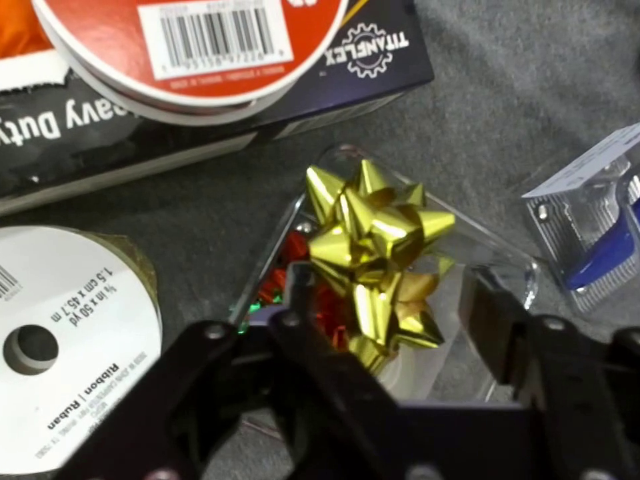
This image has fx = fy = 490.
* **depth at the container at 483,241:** 0.271 m.
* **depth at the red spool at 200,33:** 0.142 m.
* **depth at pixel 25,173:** 0.158 m.
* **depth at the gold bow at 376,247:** 0.166 m.
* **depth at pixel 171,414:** 0.088 m.
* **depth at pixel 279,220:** 0.239 m.
